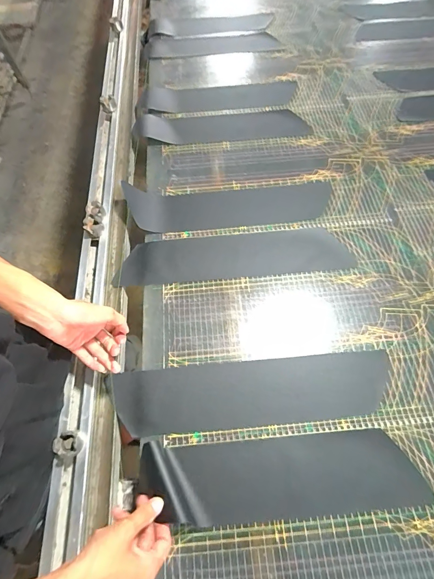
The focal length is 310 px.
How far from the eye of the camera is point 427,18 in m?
0.865

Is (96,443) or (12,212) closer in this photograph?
(96,443)

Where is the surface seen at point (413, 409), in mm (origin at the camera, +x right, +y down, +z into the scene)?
(318, 193, 514)

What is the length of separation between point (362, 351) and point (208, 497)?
34.2 cm

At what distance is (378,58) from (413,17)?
177 millimetres

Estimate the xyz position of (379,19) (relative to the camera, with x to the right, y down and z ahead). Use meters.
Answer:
(0.482, -0.801, 0.897)

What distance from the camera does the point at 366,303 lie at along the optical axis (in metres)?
0.591

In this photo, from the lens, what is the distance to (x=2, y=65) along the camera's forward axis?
5.394 ft

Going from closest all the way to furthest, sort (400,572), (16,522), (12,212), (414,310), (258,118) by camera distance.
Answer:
(16,522)
(400,572)
(414,310)
(258,118)
(12,212)

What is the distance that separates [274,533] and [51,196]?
1.769m

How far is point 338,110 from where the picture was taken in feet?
2.593

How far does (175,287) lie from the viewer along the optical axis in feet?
2.027

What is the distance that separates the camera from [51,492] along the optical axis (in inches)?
17.74

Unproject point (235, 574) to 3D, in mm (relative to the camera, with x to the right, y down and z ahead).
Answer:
(25, 386, 437)

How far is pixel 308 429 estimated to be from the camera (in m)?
0.507

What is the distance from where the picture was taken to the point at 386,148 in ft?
2.394

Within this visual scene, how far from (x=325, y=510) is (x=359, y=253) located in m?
0.449

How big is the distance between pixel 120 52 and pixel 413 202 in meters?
0.936

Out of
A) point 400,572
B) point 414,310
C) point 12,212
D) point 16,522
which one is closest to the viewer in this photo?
point 16,522

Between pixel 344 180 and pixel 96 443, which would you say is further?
pixel 344 180

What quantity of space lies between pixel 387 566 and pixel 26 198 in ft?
6.414

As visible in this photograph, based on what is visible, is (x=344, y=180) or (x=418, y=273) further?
(x=344, y=180)

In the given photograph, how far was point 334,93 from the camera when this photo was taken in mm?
814
